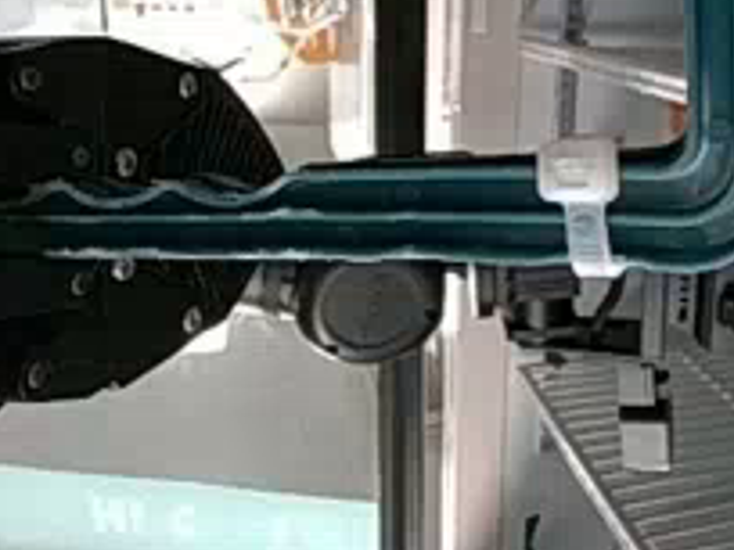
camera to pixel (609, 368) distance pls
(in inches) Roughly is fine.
27 in
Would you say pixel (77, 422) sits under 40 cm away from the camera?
No
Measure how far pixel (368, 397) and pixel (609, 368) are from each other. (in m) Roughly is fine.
0.23 m
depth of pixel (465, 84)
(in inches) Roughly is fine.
24 in
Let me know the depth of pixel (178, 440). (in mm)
811 mm
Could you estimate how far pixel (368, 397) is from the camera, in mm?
767 mm
